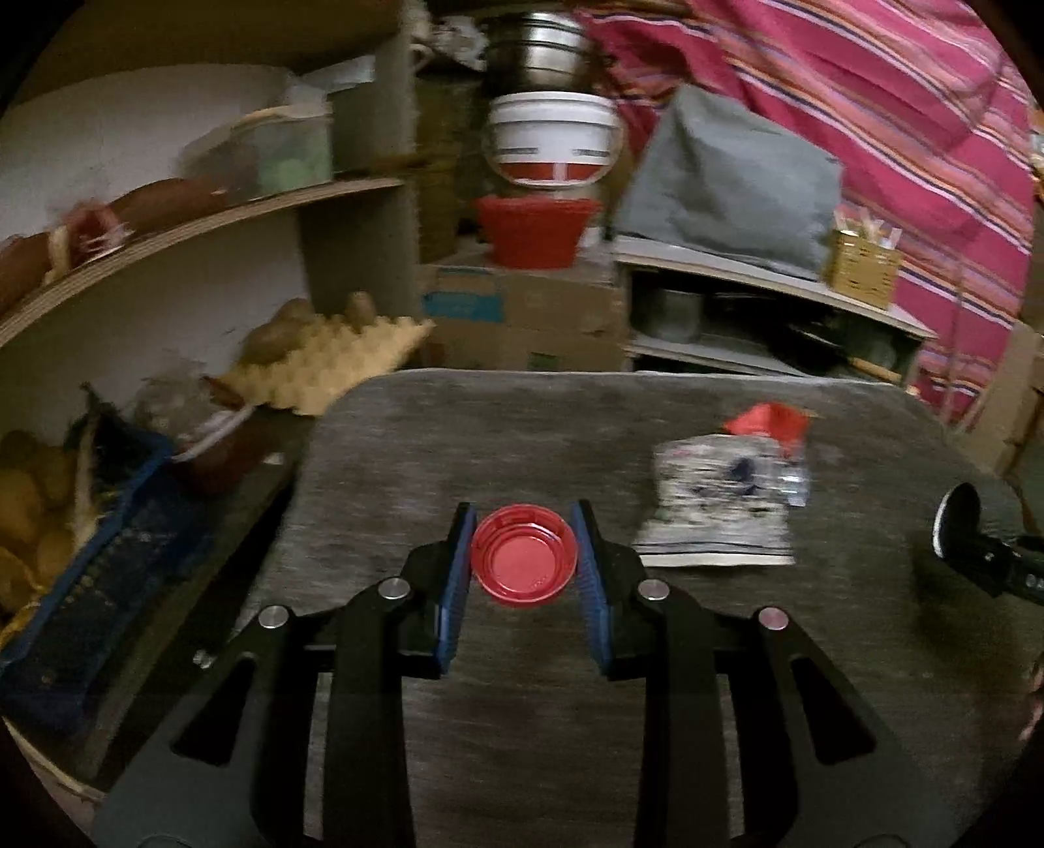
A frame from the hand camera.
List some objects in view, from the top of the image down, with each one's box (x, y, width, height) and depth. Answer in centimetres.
1. gray cloth cover: [614, 85, 228, 194], 63.8 cm
2. white plastic bucket: [484, 91, 139, 98], 71.2 cm
3. clear plastic container: [181, 103, 152, 99], 35.4 cm
4. red plastic bucket: [476, 196, 125, 73], 65.5 cm
5. cardboard box: [418, 246, 210, 125], 68.5 cm
6. yellow egg carton: [222, 314, 212, 102], 57.5 cm

